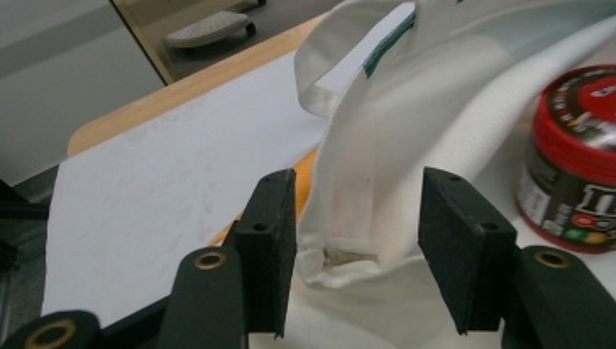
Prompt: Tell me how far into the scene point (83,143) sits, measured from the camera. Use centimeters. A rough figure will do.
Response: 41 centimeters

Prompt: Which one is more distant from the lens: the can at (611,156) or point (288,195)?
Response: The can at (611,156)

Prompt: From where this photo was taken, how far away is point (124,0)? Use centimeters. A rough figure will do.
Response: 117 centimeters

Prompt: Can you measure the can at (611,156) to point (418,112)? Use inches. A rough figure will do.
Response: 3 inches

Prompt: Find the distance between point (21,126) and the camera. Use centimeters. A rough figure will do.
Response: 123 centimeters

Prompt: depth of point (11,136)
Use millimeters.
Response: 1239 millimeters

